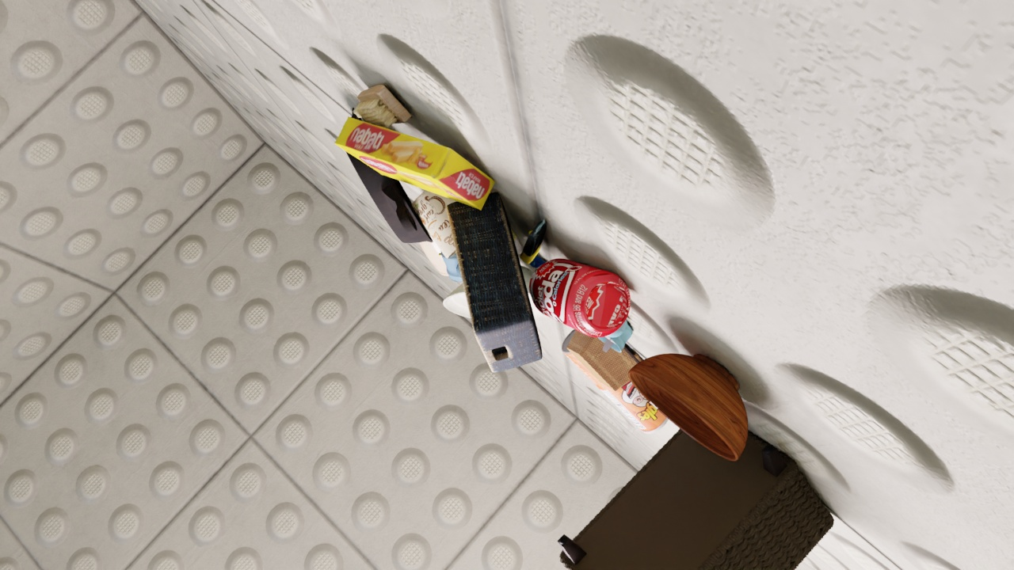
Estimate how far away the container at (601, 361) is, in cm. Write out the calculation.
Edge pixels: (572, 332), (630, 382)
Real size across the line of sight ≈ 11.4 cm
Apparent size = √((630 − 572)² + (382 − 332)²) = 77 px
Focal length ≈ 730 px
Distance from the camera = focal length × real size ÷ apparent size = 730 × 11.4 ÷ 77 = 108.1 cm
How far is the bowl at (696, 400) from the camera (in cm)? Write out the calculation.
Edge pixels: (637, 362), (740, 456)
Real size across the line of sight ≈ 15.4 cm
Apparent size = √((740 − 637)² + (456 − 362)²) = 139 px
Distance from the camera = focal length × real size ÷ apparent size = 730 × 15.4 ÷ 139 = 80.9 cm
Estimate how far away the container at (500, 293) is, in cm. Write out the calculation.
Edge pixels: (469, 206), (510, 369)
Real size across the line of sight ≈ 21.3 cm
Apparent size = √((510 − 469)² + (369 − 206)²) = 168 px
Distance from the camera = focal length × real size ÷ apparent size = 730 × 21.3 ÷ 168 = 92.6 cm
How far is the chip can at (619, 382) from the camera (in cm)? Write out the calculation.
Edge pixels: (570, 332), (665, 421)
Real size across the line of sight ≈ 21.2 cm
Apparent size = √((665 − 570)² + (421 − 332)²) = 130 px
Distance from the camera = focal length × real size ÷ apparent size = 730 × 21.2 ÷ 130 = 119.0 cm
